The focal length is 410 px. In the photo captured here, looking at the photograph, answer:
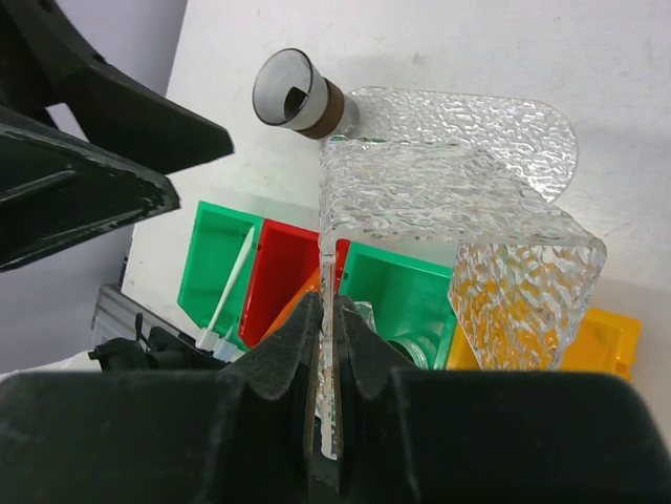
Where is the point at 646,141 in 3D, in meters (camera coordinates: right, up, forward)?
(0.267, 0.093, 0.348)

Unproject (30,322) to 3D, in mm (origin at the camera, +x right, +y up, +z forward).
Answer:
(-533, -127, 720)

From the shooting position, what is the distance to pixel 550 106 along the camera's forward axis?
39.1cm

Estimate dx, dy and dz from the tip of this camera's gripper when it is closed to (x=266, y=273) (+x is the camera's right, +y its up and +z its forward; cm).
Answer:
(-7.5, -0.8, 33.7)

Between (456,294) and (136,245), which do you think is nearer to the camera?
(456,294)

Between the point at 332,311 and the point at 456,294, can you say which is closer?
the point at 332,311

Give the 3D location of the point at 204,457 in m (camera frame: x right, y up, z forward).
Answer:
(-0.009, -0.015, 0.030)

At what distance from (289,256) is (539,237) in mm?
409

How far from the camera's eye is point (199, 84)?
684 millimetres

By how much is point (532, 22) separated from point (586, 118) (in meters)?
0.115

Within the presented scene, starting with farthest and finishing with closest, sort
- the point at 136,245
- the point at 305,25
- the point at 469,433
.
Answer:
the point at 136,245 → the point at 305,25 → the point at 469,433

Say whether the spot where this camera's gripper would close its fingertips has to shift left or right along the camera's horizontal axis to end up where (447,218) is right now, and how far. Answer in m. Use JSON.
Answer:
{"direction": "right", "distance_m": 0.036}

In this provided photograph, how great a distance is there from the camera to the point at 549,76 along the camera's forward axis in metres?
0.393

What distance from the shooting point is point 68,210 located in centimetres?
15.5

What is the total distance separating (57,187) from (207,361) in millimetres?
507

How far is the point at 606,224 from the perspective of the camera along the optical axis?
360mm

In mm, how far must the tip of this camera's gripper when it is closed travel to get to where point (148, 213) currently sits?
74

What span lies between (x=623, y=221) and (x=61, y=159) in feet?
1.329

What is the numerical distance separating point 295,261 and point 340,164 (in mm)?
357

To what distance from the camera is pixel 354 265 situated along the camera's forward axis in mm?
403

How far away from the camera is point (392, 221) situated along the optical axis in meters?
0.119

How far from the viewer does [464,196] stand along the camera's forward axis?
140 millimetres

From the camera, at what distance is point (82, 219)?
0.157 metres

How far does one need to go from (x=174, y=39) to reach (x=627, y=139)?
2.534 ft

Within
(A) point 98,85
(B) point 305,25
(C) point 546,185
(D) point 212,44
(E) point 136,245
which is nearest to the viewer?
(A) point 98,85

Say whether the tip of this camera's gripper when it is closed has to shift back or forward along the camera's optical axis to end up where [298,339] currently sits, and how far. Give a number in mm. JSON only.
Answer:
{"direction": "back", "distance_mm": 52}

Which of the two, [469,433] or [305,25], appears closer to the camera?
[469,433]
